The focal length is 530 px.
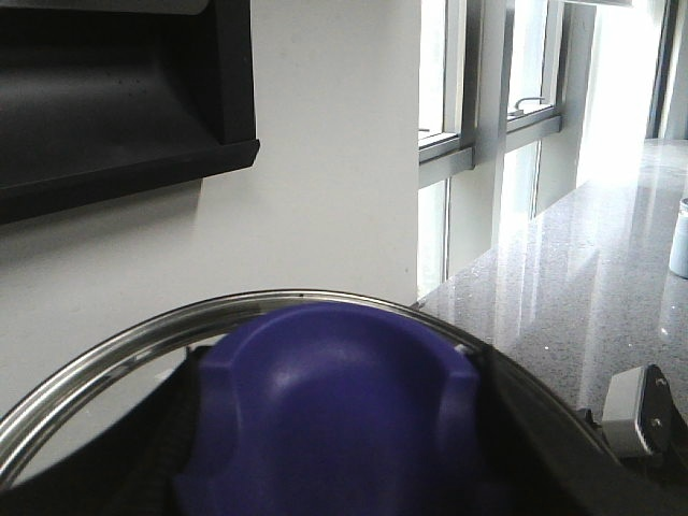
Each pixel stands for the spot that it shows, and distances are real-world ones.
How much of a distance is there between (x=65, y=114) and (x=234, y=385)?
0.995 feet

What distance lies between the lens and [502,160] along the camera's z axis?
1611 millimetres

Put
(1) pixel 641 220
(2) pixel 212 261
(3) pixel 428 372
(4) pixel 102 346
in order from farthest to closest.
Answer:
(1) pixel 641 220 > (2) pixel 212 261 > (4) pixel 102 346 > (3) pixel 428 372

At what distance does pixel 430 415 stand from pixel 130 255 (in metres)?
0.39

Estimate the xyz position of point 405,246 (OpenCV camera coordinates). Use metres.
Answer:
(0.091, 0.015, 0.788)

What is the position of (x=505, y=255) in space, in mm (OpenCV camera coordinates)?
(303, 35, 997)

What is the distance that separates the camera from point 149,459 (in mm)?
82

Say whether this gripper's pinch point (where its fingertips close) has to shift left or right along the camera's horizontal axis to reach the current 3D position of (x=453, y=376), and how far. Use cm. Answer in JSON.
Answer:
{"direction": "right", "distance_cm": 2.2}

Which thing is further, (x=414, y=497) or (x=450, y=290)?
(x=450, y=290)

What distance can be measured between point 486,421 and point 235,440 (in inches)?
1.79

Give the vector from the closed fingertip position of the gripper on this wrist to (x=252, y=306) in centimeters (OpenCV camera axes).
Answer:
(-3.1, -0.9, 6.5)

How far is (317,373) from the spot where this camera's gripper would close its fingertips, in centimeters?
0.9

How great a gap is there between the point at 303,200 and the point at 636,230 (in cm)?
80.9

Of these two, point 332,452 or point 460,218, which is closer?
point 332,452

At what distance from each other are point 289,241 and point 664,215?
3.159 feet

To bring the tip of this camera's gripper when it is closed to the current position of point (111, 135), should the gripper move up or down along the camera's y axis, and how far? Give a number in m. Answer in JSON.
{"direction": "up", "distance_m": 0.100}

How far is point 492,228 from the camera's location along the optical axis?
5.431 ft

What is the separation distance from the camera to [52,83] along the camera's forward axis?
33.8 cm

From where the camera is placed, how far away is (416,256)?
821mm

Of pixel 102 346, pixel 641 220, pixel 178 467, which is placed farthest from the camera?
pixel 641 220

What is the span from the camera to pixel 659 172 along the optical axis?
1.52 meters

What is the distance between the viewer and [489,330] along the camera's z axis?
755mm

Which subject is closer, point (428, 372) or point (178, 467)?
point (178, 467)

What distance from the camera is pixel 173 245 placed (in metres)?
0.47

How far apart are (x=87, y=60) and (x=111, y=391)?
334 millimetres

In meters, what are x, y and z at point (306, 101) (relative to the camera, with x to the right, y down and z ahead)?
(-0.040, -0.144, 0.564)

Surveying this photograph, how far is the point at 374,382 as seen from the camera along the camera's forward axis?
0.359 feet
